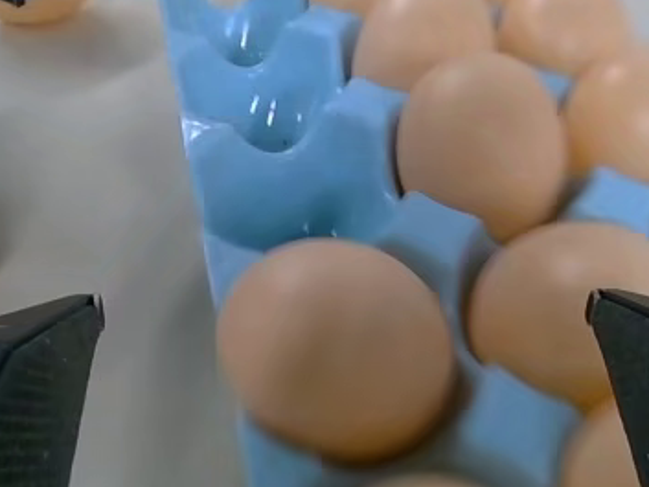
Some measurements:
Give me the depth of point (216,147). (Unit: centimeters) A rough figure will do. 18 cm
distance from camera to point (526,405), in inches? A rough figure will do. 5 in
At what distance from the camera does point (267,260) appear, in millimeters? 142 mm
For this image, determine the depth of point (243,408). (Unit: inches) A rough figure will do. 5 in
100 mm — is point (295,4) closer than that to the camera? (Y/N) N
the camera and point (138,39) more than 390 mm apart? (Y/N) N
